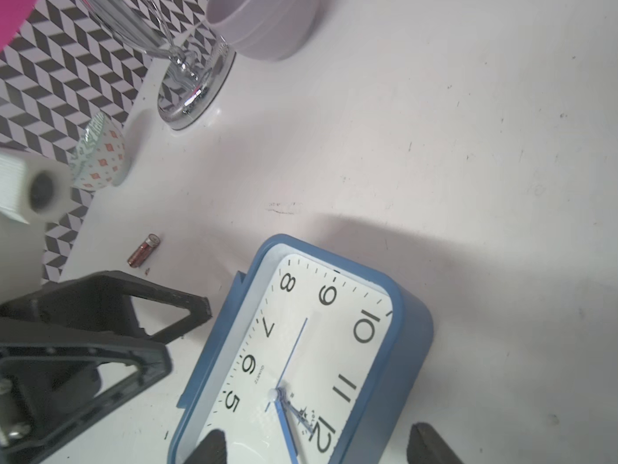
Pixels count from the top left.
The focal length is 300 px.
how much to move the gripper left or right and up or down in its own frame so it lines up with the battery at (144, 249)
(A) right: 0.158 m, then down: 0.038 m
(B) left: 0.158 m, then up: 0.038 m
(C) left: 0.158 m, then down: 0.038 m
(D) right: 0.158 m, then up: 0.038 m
C
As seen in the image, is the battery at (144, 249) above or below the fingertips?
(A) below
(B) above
B
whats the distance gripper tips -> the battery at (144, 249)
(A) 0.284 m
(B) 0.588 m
A
